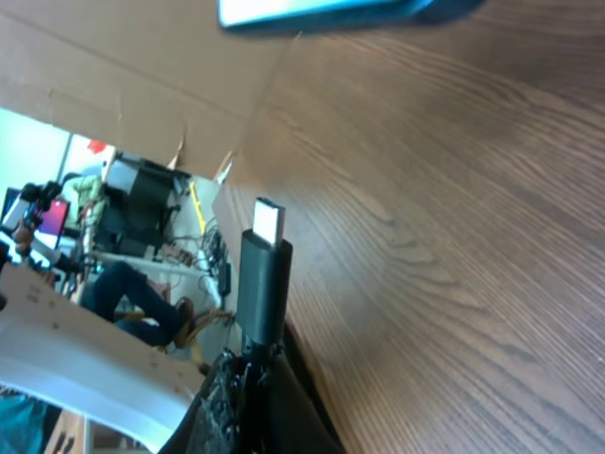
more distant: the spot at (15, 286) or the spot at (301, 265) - The spot at (301, 265).
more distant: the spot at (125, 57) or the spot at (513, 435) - The spot at (125, 57).
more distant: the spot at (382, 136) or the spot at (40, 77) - The spot at (40, 77).
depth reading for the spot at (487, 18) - 406 mm.
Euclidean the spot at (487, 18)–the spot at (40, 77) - 647 mm.
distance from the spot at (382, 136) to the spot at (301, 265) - 194 mm.
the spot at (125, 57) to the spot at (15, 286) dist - 559 mm.
